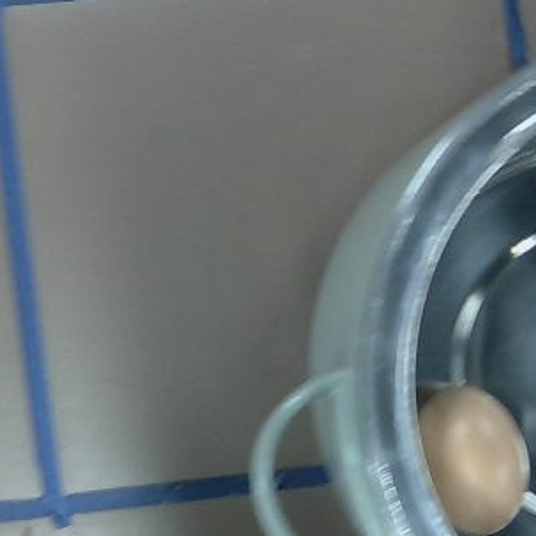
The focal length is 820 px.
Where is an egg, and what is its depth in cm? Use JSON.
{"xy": [473, 441], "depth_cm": 31.3}
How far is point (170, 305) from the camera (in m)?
0.384
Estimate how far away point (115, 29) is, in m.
0.383
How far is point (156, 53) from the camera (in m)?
0.384
